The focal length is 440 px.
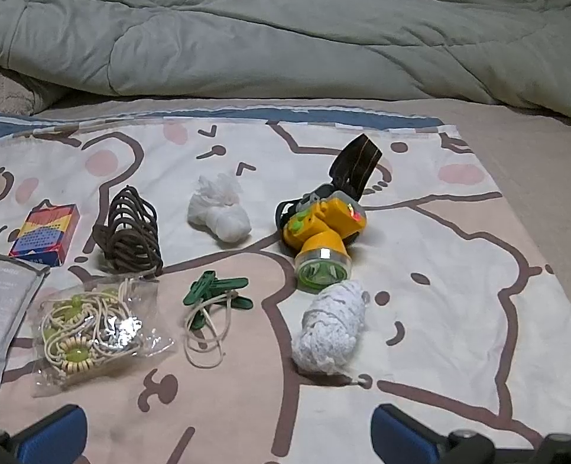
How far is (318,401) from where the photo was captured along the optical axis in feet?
0.97

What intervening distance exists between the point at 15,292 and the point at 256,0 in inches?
26.66

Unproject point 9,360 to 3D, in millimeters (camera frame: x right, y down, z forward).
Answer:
(-224, 99, 297)

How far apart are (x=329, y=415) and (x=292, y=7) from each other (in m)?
0.72

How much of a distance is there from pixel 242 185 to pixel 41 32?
19.29 inches

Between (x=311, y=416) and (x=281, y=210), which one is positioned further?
(x=281, y=210)

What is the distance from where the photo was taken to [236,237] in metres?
0.43

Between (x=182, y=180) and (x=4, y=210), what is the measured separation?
0.23m

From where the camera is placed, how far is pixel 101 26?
0.69m

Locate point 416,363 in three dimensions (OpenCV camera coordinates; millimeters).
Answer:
(106, 101, 328)

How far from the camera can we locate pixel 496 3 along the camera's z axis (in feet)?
2.96

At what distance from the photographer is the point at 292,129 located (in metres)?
0.58

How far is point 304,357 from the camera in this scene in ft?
0.99

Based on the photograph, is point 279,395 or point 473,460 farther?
point 279,395

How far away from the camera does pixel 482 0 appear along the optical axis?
898 millimetres

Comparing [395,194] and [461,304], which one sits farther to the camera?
[395,194]

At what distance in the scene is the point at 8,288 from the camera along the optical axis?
1.112 feet
